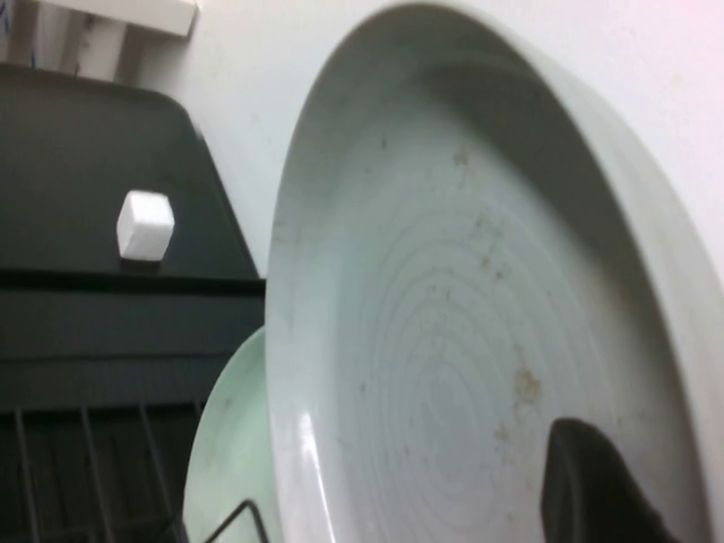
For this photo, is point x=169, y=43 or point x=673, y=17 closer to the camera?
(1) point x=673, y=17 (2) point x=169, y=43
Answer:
1
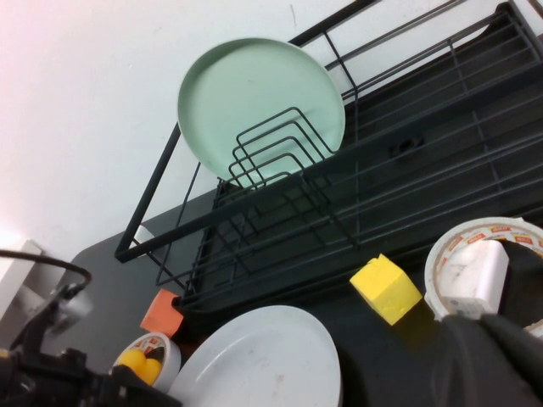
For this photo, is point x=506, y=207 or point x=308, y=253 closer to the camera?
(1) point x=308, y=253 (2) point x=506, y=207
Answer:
2
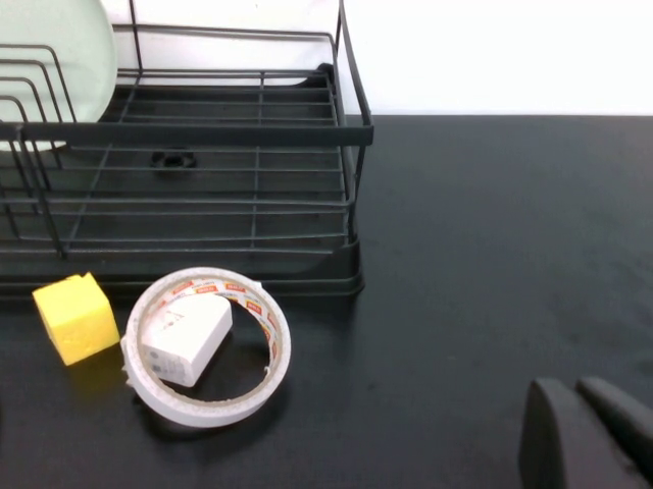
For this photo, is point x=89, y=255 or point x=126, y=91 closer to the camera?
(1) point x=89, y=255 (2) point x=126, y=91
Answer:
1
